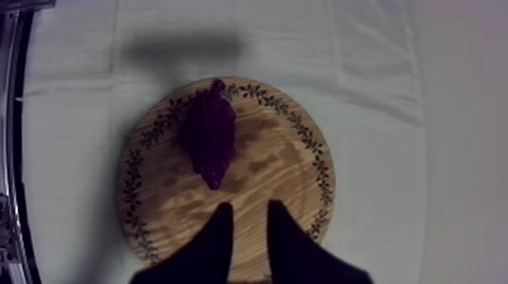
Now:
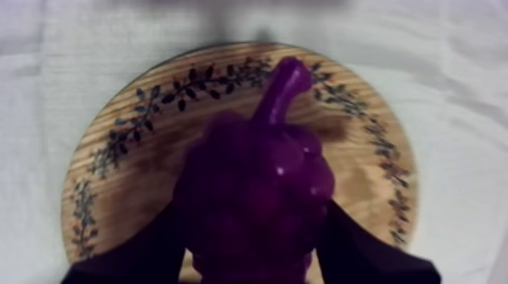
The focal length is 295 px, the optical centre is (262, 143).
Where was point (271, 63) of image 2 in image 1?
[235, 86]
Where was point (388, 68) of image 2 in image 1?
[299, 86]
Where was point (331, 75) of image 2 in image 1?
[266, 91]
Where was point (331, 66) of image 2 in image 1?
[265, 86]
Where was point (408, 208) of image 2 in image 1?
[327, 168]
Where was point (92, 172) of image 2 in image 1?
[142, 145]
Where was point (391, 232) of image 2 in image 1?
[319, 184]
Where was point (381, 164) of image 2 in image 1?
[302, 139]
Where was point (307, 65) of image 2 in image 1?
[252, 87]
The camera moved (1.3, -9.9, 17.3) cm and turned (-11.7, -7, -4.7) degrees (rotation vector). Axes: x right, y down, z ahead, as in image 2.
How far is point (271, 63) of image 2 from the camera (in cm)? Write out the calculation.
Same point in image 1: (235, 86)
Lens distortion: small
Without the rotation = (235, 86) rotated by (11.7, 7, 4.7) degrees = (278, 20)
Parallax in y = 20 − 63 = -43 px
Pixels from centre = 20 − 143 = -123 px
Depth = (focal length × move down − pixels from centre × move ahead) / parallax = (295 × (-9.9) − (-123) × 17.3) / (-43) = (-2920.5 − (-2127.9)) / (-43) = -792.6 / (-43) = 18.4 cm
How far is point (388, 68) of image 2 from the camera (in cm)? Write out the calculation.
Same point in image 1: (299, 86)
Lens distortion: too large to triangulate
Depth ≈ 21.2 cm
